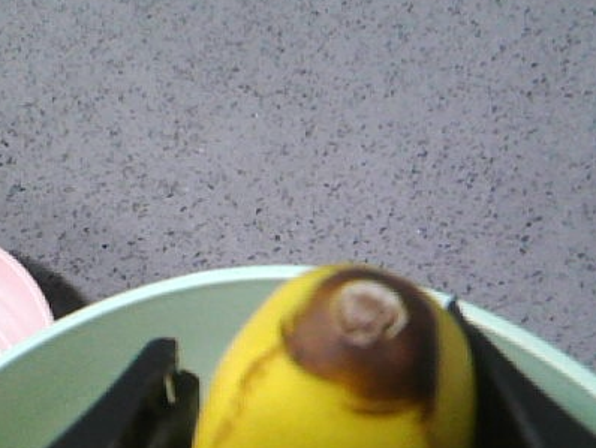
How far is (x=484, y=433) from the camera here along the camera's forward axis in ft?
0.297

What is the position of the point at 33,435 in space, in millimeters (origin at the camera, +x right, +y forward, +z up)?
(-65, 186, -52)

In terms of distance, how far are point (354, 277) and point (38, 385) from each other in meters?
0.117

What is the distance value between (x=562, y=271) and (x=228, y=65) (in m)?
0.188

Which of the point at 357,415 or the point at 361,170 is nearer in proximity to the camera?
the point at 357,415

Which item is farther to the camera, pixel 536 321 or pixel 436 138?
pixel 436 138

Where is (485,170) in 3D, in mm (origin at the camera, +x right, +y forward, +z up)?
(75, 295, 22)

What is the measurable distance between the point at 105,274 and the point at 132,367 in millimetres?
213

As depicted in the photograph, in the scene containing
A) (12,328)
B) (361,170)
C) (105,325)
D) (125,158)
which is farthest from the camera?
(125,158)

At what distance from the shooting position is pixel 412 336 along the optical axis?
85mm

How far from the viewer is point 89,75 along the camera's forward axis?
1.245 ft

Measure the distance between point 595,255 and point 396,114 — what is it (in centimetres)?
10.3

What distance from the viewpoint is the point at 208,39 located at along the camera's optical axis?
0.376 metres

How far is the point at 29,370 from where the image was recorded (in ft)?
0.579

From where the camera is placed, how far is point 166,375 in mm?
97

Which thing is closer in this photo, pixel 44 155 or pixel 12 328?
pixel 12 328

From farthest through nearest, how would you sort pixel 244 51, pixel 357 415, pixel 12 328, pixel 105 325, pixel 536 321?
pixel 244 51
pixel 12 328
pixel 536 321
pixel 105 325
pixel 357 415

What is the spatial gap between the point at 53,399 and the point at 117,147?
0.595 ft

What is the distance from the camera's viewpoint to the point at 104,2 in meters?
0.414

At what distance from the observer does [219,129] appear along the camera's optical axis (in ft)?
1.110

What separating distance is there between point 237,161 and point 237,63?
63 mm

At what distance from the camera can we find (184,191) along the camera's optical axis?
322 millimetres

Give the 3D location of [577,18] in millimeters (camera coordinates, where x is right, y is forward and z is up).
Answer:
(126, 331, 93)
